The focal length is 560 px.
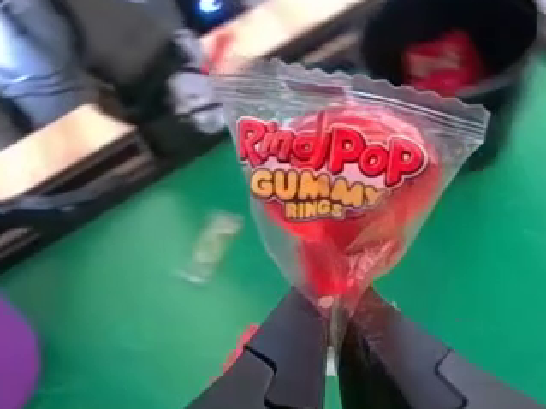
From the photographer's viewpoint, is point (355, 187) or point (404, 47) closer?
point (355, 187)

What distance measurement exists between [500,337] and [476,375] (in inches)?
14.41

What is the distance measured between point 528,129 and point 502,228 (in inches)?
4.30

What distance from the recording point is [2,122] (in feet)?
5.229

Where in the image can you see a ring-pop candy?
(332,192)

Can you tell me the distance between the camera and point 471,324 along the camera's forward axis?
1.339 feet

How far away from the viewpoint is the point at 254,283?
48.2 cm

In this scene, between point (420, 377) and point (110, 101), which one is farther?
point (110, 101)

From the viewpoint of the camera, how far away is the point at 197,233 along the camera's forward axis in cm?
53.0

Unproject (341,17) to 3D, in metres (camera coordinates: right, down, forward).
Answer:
(0.078, -0.212, 0.634)

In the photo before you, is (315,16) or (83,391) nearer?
(83,391)

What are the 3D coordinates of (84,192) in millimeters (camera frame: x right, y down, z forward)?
(-191, -12, 573)

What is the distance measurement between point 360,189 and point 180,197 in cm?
48.3

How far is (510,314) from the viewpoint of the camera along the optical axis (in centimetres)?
40.4

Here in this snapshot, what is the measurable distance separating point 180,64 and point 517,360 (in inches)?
14.99

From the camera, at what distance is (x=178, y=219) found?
1.796ft

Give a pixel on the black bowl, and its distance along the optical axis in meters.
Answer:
(449, 36), 0.487 meters

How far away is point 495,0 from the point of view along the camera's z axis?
45.7 centimetres

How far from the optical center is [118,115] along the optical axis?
53.2cm
